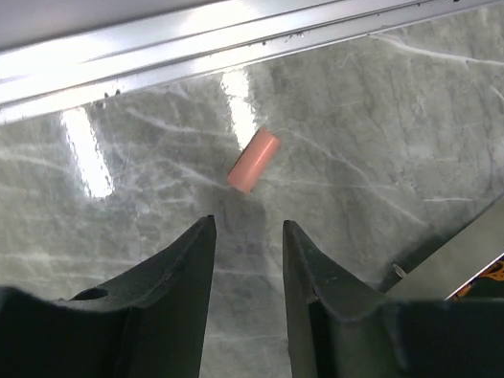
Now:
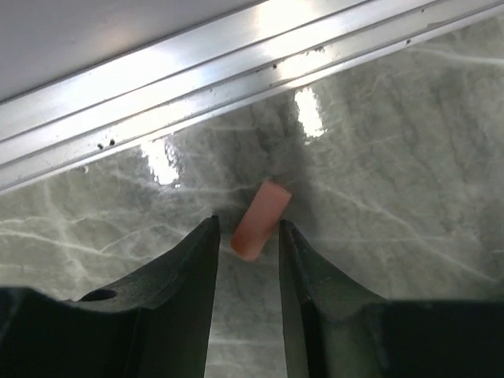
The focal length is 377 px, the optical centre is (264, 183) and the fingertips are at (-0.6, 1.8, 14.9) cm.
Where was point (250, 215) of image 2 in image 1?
[245, 157]
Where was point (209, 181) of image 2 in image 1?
[210, 124]
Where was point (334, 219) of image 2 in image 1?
[308, 165]
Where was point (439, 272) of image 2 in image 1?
[385, 215]
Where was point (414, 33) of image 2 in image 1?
[372, 29]
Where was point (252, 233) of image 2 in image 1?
[246, 173]
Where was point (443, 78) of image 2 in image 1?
[394, 61]
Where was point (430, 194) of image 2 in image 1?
[381, 150]
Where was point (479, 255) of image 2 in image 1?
[414, 203]
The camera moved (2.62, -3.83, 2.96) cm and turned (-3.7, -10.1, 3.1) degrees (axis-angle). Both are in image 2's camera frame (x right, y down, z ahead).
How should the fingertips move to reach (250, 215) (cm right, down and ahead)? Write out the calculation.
In image 1: (245, 157)
Lens distortion: small
Corrected for the turn = (245, 157) rotated by (3.7, 10.1, -3.1) degrees = (310, 131)
Disparity in y = 131 - 215 = -84 px
Pixels from centre = 131 - 183 = -52 px
Depth = (focal length * move down - pixels from centre * move ahead) / disparity = (377 * (-3.83) - (-52) * 2.96) / (-84) = (-1443.91 - (-153.92)) / (-84) = -1289.99 / (-84) = 15.4 cm
Right of the camera = (x - centre x) * depth / focal length = (250 - 264) * 15.4 / 377 = -0.6 cm
Down from the camera = (y - centre y) * depth / focal length = (215 - 183) * 15.4 / 377 = 1.3 cm
From the fingertips = (right, down, depth) - fingertips = (-0.6, 1.3, 15.4) - (-0.6, 1.8, 14.9) = (0.0, -0.5, 0.5) cm
Between the fingers? maybe
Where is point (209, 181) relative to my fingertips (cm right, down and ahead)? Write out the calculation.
In image 1: (210, 124)
Lens distortion: small
Corrected for the turn = (210, 124) rotated by (3.7, 10.1, -3.1) degrees = (273, 101)
Disparity in y = 101 - 181 = -80 px
Pixels from centre = 101 - 183 = -82 px
Depth = (focal length * move down - pixels from centre * move ahead) / disparity = (377 * (-3.83) - (-82) * 2.96) / (-80) = (-1443.91 - (-242.72)) / (-80) = -1201.19 / (-80) = 15.0 cm
Right of the camera = (x - centre x) * depth / focal length = (209 - 264) * 15.0 / 377 = -2.2 cm
Down from the camera = (y - centre y) * depth / focal length = (181 - 183) * 15.0 / 377 = -0.1 cm
From the fingertips = (right, down, depth) - fingertips = (-2.2, -0.1, 15.0) - (-0.6, 1.8, 14.9) = (-1.6, -1.9, 0.1) cm
Between the fingers? maybe
